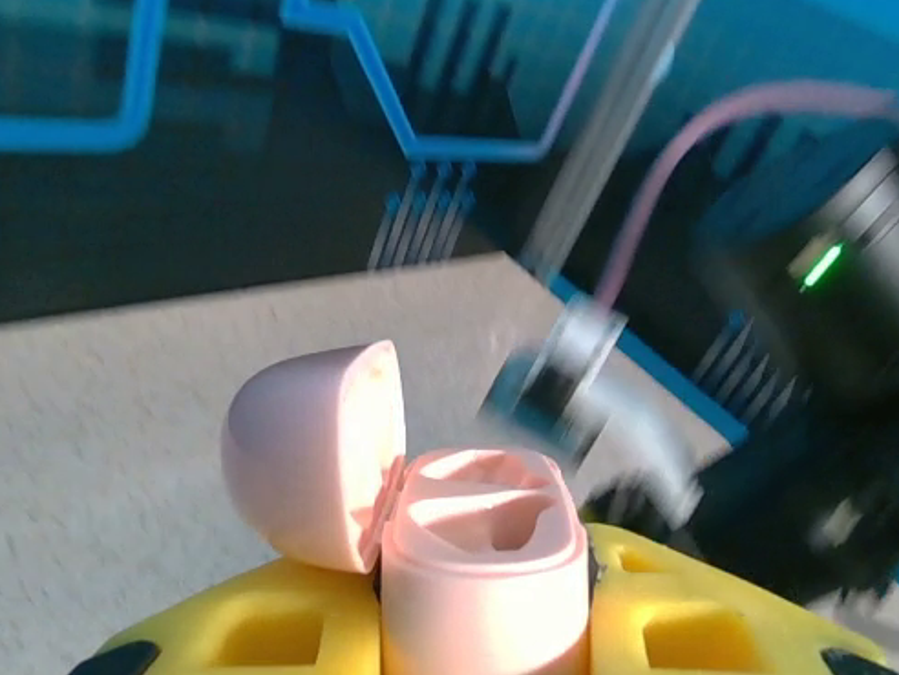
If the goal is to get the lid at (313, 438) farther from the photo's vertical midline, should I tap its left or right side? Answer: Right
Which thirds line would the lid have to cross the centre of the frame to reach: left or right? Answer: Right
